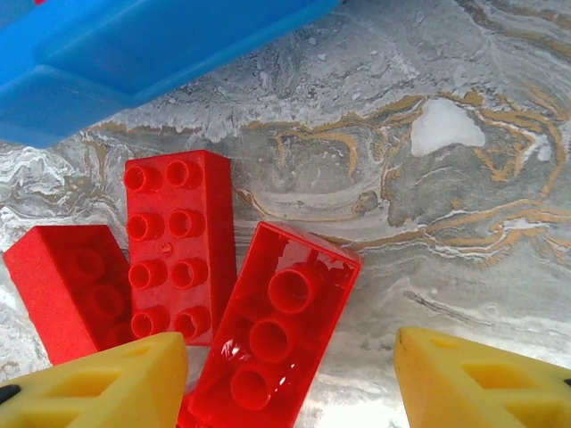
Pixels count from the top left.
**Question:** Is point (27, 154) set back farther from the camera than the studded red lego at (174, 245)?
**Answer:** Yes.

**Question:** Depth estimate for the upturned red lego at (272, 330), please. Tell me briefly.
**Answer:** About 10.4 centimeters from the camera.

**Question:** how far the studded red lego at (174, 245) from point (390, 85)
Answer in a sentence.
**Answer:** It comes to 8.9 centimeters.

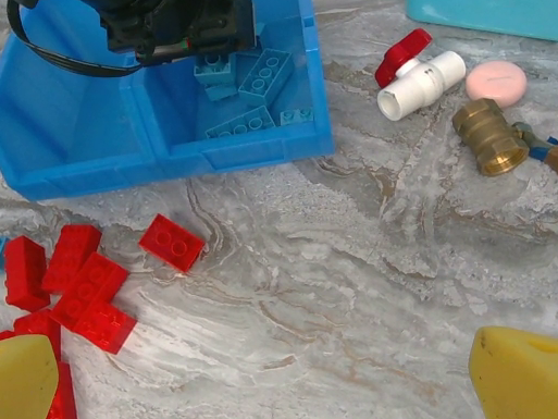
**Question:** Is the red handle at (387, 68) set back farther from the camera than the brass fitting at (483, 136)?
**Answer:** Yes.

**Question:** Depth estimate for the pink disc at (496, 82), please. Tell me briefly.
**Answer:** About 37.8 centimeters from the camera.

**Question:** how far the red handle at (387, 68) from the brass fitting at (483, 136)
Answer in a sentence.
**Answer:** It comes to 11.4 centimeters.

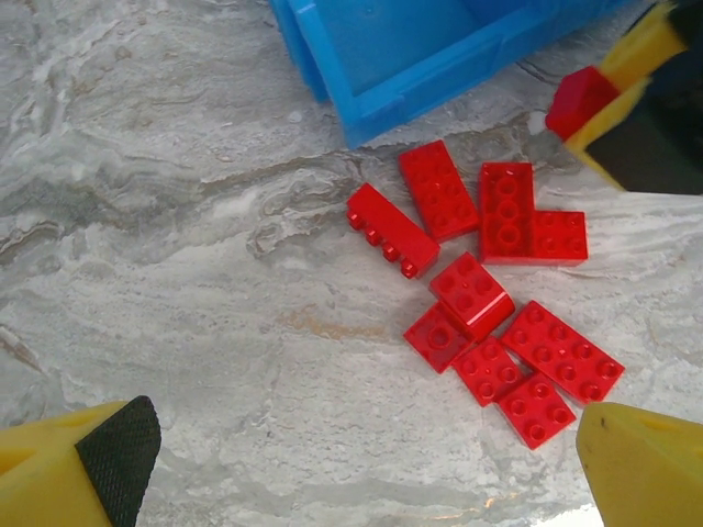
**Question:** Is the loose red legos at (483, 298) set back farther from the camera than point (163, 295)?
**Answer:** No.

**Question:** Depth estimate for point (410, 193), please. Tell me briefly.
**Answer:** About 29.6 centimeters from the camera.

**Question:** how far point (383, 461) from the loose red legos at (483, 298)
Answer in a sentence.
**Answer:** It comes to 11.7 centimeters.

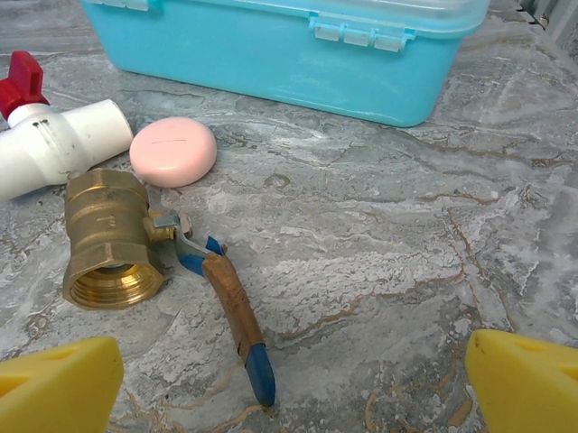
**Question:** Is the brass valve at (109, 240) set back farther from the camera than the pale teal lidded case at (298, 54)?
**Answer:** No.

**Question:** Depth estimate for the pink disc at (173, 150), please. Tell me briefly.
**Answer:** About 19.6 centimeters from the camera.

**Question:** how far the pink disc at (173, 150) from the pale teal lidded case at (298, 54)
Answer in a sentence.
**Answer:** It comes to 9.4 centimeters.

